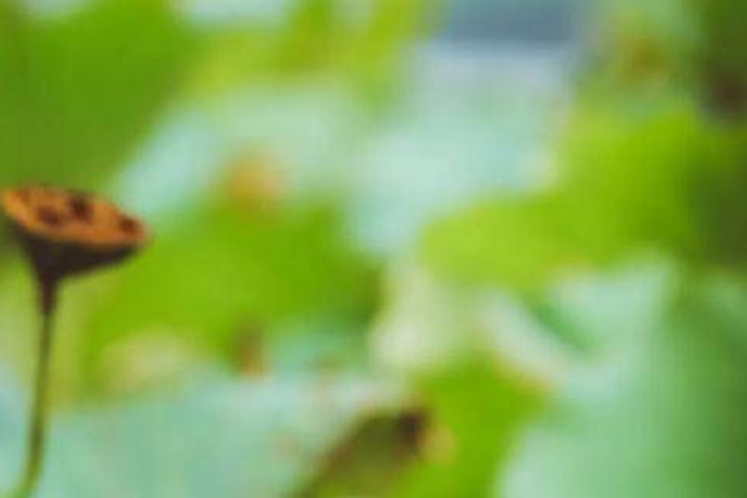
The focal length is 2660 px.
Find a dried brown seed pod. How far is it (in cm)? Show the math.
Position in the image: (69, 230)
Endpoints: (2, 213), (146, 244)
Apparent size = √((146 − 2)² + (244 − 213)²) = 147 px
Real size ≈ 7.7 cm
Distance = focal length × real size / apparent size = 2660 × 7.7 / 147 = 139.3 cm
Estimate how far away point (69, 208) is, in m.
1.405
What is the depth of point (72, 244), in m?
1.385
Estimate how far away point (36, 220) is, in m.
1.384
